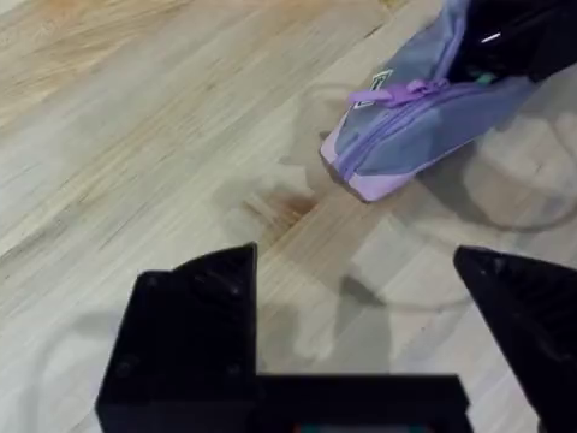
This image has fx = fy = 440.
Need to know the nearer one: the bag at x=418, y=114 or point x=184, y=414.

Point x=184, y=414

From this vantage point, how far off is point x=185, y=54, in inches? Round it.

16 inches

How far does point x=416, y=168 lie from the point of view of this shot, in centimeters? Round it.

38 centimeters

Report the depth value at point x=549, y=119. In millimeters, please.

463 millimeters

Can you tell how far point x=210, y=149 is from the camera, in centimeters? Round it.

38 centimeters

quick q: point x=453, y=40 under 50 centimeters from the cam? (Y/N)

Y

